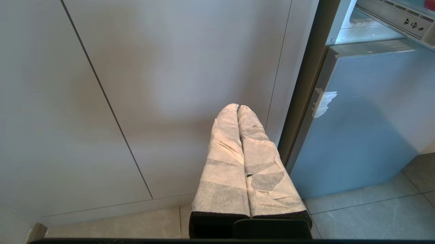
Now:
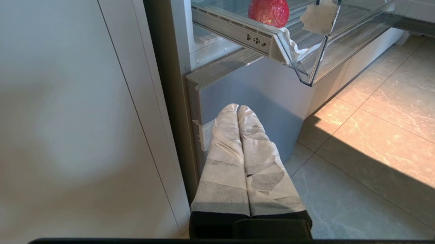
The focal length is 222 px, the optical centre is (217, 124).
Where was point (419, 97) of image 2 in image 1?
out of view
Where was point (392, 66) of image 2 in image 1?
out of view
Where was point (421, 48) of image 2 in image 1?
out of view
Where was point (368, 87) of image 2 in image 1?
out of view
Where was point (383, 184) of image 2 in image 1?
out of view
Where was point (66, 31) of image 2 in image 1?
out of view
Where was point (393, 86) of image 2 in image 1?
out of view
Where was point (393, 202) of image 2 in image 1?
out of view
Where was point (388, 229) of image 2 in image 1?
out of view
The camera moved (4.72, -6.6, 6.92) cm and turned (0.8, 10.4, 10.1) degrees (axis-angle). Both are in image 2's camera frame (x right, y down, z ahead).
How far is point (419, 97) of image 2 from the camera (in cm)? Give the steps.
Match in image 1: out of view, so can't triangulate
Depth ≈ 162.8 cm
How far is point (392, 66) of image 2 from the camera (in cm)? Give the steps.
Match in image 1: out of view, so can't triangulate
Depth ≈ 192.0 cm
